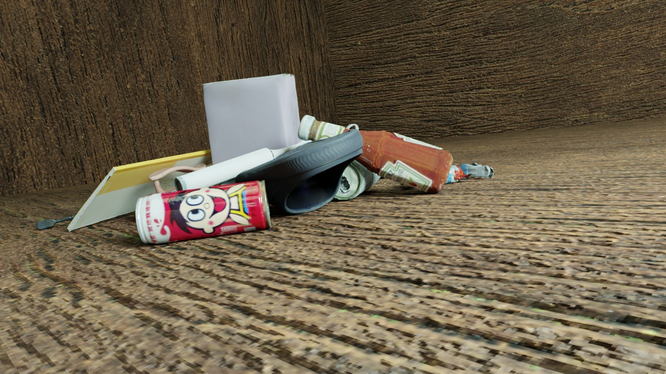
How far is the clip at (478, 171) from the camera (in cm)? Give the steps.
Edges: (462, 170), (493, 170)
Physical size parallel to the image plane: about 4.8 cm
Size in the image = 493 - 462 = 31 px
Focal length: about 480 px
Distance = focal length * physical size / size in the image = 480 * 4.8 / 31 = 74.3 cm
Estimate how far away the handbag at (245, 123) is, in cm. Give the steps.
Edges: (207, 123), (299, 111)
Physical size parallel to the image plane: about 15.0 cm
Size in the image = sqrt((299 - 207)^2 + (123 - 111)^2) = 93 px
Distance = focal length * physical size / size in the image = 480 * 15.0 / 93 = 77.4 cm
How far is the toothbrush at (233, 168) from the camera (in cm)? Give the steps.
Edges: (175, 185), (309, 141)
Physical size parallel to the image plane: about 19.9 cm
Size in the image = sqrt((309 - 175)^2 + (185 - 141)^2) = 141 px
Distance = focal length * physical size / size in the image = 480 * 19.9 / 141 = 67.7 cm
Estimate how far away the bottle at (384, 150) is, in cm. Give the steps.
Edges: (299, 125), (448, 175)
Physical size parallel to the image plane: about 21.0 cm
Size in the image = sqrt((448 - 299)^2 + (175 - 125)^2) = 157 px
Distance = focal length * physical size / size in the image = 480 * 21.0 / 157 = 64.2 cm
